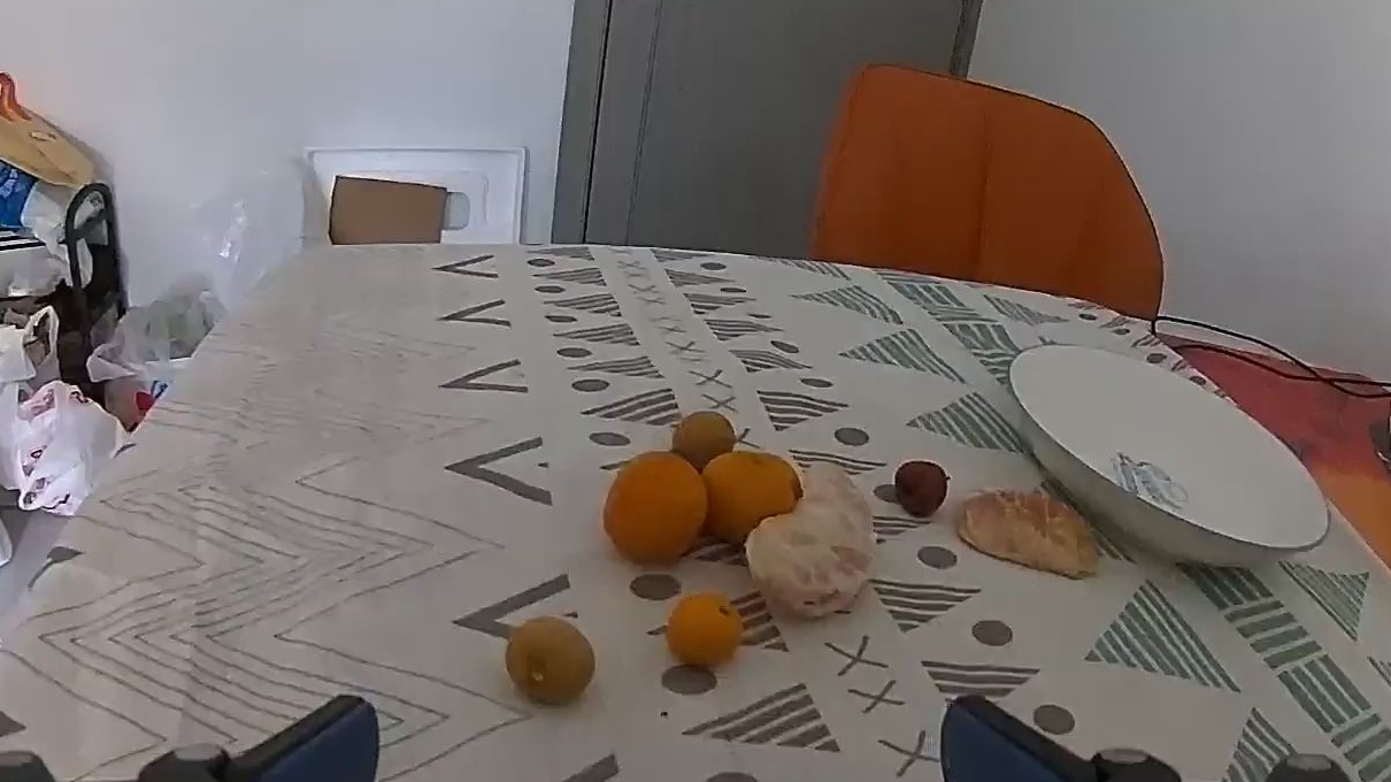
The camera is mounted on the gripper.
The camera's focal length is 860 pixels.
Question: To reach the brownish round fruit at (547,653), does the white bowl at (1167,461) need to go left or right, judging by the image?
Answer: Left

Question: Is the brownish round fruit at (547,653) broader than 7 centimetres? True or false?
Answer: False

Question: On the screen, which way vertically is the brownish round fruit at (547,653) from the white bowl at (1167,461)? Up or down?
Answer: Down

Question: The white bowl at (1167,461) is fixed. To meet it, should the brownish round fruit at (547,653) go farther from the camera or closer to the camera? Reply with one of those two words.
Answer: Farther

